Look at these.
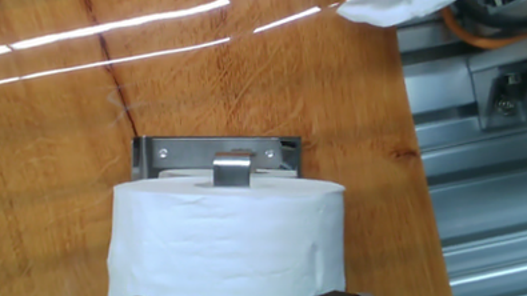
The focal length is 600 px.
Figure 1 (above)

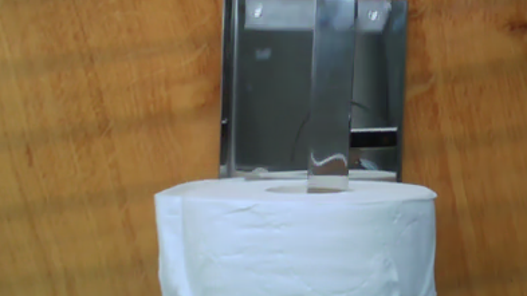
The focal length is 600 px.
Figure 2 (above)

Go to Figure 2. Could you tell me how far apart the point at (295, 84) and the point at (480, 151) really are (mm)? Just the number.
112
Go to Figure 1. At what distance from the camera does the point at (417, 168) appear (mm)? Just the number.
377
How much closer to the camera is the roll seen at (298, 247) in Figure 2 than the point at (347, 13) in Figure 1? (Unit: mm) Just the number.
143
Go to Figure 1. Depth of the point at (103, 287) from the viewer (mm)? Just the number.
364
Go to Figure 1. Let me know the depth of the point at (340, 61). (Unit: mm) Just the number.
373
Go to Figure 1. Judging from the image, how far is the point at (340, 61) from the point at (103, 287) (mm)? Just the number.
199
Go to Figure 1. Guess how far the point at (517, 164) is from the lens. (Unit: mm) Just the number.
384
